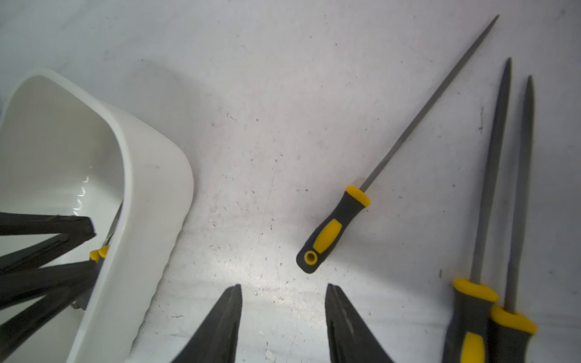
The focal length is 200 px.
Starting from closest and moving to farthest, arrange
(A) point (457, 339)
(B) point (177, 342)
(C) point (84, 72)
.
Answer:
(A) point (457, 339) < (B) point (177, 342) < (C) point (84, 72)

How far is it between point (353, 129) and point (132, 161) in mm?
139

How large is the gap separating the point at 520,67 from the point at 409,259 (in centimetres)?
11.9

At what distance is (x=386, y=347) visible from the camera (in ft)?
0.422

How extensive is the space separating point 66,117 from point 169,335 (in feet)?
0.703

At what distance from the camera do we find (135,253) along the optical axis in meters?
0.134

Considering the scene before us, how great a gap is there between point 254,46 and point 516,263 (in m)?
0.218

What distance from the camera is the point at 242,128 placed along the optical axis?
0.555 ft

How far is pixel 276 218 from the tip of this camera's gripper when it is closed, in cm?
6.6

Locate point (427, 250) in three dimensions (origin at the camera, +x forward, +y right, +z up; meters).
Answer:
(0.124, 0.088, -0.039)

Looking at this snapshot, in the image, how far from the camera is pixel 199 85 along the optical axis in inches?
7.32

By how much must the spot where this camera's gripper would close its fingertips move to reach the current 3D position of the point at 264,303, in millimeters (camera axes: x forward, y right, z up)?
(62, -15, -37)

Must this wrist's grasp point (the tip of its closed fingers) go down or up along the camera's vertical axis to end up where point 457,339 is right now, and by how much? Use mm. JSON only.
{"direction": "down", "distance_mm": 30}

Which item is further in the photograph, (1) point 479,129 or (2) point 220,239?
(2) point 220,239

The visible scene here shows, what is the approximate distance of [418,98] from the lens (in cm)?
12.9

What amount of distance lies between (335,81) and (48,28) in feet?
1.314

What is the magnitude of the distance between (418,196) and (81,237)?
222 mm

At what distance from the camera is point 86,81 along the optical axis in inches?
9.51

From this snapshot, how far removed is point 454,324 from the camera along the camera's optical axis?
11.4cm

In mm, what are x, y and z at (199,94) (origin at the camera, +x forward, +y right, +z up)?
(185, -76, 73)

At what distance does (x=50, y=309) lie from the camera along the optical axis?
0.119m

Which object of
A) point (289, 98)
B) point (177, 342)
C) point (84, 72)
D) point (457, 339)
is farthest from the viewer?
point (84, 72)

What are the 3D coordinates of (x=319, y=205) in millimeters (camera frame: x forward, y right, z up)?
(146, 26, -16)

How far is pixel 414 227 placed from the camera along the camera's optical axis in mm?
126

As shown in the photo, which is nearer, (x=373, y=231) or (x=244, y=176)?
(x=373, y=231)

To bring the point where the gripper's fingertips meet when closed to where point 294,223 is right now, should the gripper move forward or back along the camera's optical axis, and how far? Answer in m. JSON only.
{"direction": "forward", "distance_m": 0.056}
